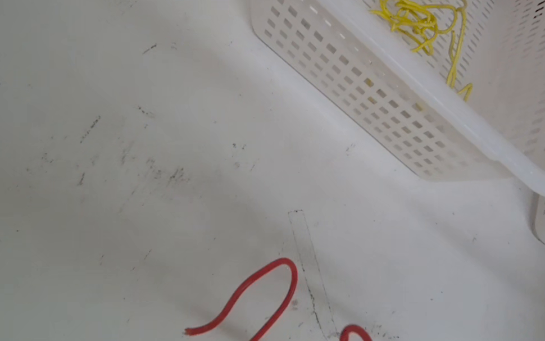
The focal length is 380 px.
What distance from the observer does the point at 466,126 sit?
19.8 centimetres

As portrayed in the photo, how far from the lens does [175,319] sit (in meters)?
0.22

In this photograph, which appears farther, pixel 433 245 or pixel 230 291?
pixel 433 245

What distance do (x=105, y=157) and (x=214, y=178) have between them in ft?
0.21

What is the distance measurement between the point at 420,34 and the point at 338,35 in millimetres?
141

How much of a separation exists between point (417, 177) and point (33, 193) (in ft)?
0.90

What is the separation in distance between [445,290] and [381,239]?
0.07m

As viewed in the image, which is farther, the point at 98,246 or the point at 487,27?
the point at 487,27

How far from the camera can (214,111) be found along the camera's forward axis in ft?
0.89

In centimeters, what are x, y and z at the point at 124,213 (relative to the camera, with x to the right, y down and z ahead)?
(-8.6, 2.5, 22.8)

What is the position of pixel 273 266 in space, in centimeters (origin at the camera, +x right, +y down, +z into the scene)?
(0.2, 6.1, 24.6)

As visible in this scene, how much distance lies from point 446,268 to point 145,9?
291 mm

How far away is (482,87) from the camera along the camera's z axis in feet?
1.15

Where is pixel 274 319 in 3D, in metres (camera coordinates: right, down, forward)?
(0.002, 0.090, 0.234)

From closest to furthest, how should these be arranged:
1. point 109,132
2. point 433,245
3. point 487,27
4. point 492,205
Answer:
1. point 109,132
2. point 433,245
3. point 492,205
4. point 487,27

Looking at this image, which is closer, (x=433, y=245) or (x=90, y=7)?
(x=90, y=7)

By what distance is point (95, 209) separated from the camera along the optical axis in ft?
0.74

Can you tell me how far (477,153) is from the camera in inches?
8.96

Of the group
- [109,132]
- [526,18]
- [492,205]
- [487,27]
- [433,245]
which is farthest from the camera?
[487,27]

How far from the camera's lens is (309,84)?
0.30 meters

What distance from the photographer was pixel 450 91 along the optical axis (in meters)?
0.20

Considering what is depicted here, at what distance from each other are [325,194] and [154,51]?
0.493ft

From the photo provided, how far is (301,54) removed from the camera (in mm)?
272
